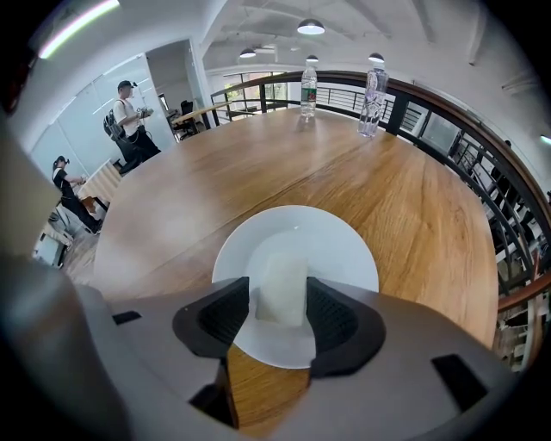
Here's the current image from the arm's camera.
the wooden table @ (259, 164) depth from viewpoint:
23.4 centimetres.
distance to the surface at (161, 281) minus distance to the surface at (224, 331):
5.2 centimetres.
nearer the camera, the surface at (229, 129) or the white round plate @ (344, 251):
The white round plate @ (344, 251).
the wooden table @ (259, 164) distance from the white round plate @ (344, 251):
20.1 centimetres.
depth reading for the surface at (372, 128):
30.6 centimetres.
